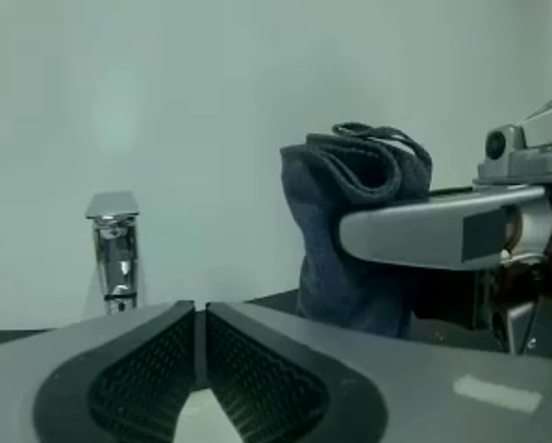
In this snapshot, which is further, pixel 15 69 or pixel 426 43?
pixel 426 43

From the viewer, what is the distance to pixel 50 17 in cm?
18.6

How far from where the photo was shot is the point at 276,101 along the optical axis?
0.36 m

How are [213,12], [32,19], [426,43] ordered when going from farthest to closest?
[426,43] > [213,12] > [32,19]

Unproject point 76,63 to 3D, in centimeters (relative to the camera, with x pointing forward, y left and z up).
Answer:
(21.8, 20.9, 16.9)

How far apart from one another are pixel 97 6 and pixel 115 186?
21.7cm

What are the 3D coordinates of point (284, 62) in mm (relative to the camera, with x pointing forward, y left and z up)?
(356, -21, 219)

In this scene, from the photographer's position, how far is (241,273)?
38.6 cm

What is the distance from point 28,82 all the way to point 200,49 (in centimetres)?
21.0

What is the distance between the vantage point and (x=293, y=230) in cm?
41.7

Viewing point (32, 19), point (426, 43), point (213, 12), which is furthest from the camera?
point (426, 43)

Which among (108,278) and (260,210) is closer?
(108,278)

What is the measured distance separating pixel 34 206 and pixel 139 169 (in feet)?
0.42

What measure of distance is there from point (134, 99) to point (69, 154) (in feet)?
0.32

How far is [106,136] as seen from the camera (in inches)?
10.12

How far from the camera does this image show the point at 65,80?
0.709 feet

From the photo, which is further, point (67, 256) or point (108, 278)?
point (67, 256)

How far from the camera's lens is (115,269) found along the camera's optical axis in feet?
0.74

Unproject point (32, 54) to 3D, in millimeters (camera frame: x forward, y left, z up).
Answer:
(187, 252, 174)

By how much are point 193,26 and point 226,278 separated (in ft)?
1.09

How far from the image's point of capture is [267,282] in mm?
409

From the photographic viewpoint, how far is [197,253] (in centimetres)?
34.8

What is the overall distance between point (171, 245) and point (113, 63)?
0.753ft
